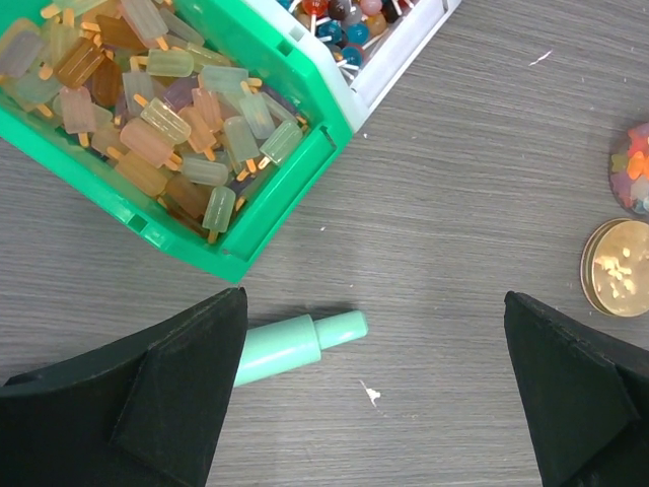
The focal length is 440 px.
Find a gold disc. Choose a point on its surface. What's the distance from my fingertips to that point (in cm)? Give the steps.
Where the fingertips would meet: at (374, 299), depth ~ 14.9 cm
Gold disc: at (625, 254), depth ~ 36.5 cm
Ahead = object depth - fingertip depth = 36.5 - 14.9 = 21.6 cm
Right of the fingertips ~ 20.6 cm
Down from the fingertips ~ -1.1 cm
Straight-line distance = sqrt(ahead**2 + right**2 + down**2) = sqrt(21.6**2 + 20.6**2 + (-1.1)**2) = 29.9 cm
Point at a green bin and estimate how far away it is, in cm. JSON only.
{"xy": [237, 30], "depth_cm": 22.6}
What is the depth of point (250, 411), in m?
0.301
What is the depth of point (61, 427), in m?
0.063
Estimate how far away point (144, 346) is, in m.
0.093
